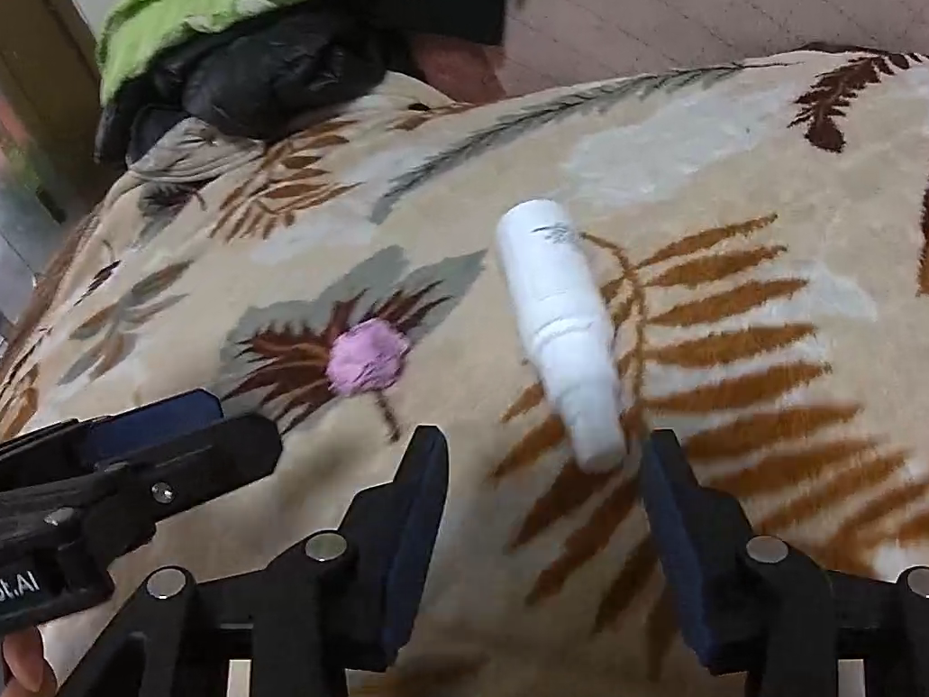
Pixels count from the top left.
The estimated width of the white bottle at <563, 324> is 0.028 m.
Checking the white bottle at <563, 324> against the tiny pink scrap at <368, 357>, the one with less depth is the white bottle.
